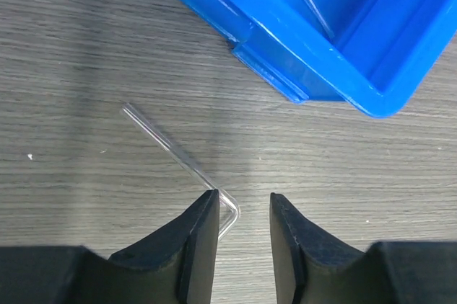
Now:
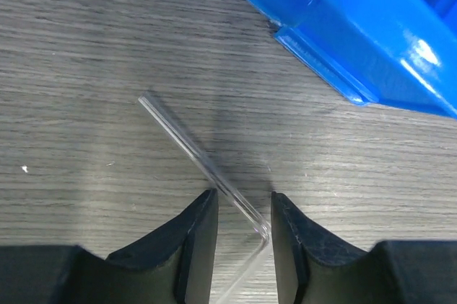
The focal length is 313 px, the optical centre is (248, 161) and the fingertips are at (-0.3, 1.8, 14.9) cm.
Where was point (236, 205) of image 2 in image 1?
[205, 184]
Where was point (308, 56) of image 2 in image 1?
[257, 67]
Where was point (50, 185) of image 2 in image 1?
[52, 170]
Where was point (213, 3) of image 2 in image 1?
[185, 27]
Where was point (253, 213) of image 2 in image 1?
[220, 191]
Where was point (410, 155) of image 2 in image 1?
[338, 142]
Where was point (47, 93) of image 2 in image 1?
[52, 94]
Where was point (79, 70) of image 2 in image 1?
[79, 76]
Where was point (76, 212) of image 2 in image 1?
[72, 193]
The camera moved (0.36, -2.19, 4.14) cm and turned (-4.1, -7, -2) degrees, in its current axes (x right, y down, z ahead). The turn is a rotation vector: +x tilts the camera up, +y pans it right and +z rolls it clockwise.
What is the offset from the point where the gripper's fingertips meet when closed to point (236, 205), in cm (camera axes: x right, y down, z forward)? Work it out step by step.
In image 1: (205, 184)
Lens distortion: small
Corrected for the turn = (205, 184) rotated by (4.1, 7, 2) degrees = (243, 161)
Shift in y = 161 − 205 = -44 px
Pixels from centre = 161 − 161 = 0 px
Depth = (focal length × move down − pixels from centre × move ahead) ÷ shift = (313 × (-2.19) − 0 × 4.14) ÷ (-44) = (-685.47 − 0) ÷ (-44) = -685.47 ÷ (-44) = 15.6 cm
Right of the camera = (x − centre x) × depth ÷ focal length = (236 − 248) × 15.6 ÷ 313 = -0.6 cm
Down from the camera = (y − centre y) × depth ÷ focal length = (205 − 161) × 15.6 ÷ 313 = 2.2 cm
From the fingertips = (right, down, depth) − fingertips = (-0.6, 2.2, 15.6) − (-0.3, 1.8, 14.9) = (-0.3, 0.4, 0.7) cm
Between the fingers? yes
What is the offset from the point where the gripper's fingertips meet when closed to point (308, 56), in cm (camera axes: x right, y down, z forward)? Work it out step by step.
In image 1: (257, 67)
Lens distortion: small
Corrected for the turn = (257, 67) rotated by (4.1, 7, 2) degrees = (300, 42)
Shift in y = 42 − 56 = -14 px
Pixels from centre = 42 − 161 = -119 px
Depth = (focal length × move down − pixels from centre × move ahead) ÷ shift = (313 × (-2.19) − (-119) × 4.14) ÷ (-14) = (-685.47 − (-492.66)) ÷ (-14) = -192.81 ÷ (-14) = 13.8 cm
Right of the camera = (x − centre x) × depth ÷ focal length = (308 − 248) × 13.8 ÷ 313 = 2.6 cm
Down from the camera = (y − centre y) × depth ÷ focal length = (56 − 161) × 13.8 ÷ 313 = -4.6 cm
From the fingertips = (right, down, depth) − fingertips = (2.6, -4.6, 13.8) − (-0.3, 1.8, 14.9) = (2.9, -6.4, -1.1) cm
Between the fingers? no
